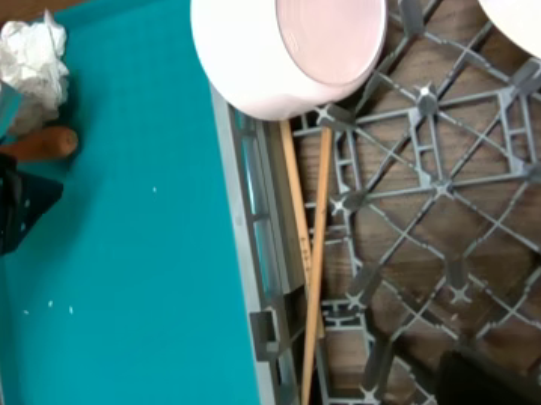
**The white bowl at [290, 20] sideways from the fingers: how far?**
1.6 inches right

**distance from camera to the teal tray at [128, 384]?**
17.5 inches

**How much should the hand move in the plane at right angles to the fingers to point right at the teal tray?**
2.9 inches left, then 10.7 inches down

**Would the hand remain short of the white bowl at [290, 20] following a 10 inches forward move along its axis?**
no

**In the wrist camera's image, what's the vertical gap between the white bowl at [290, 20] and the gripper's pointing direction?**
1.9 inches up

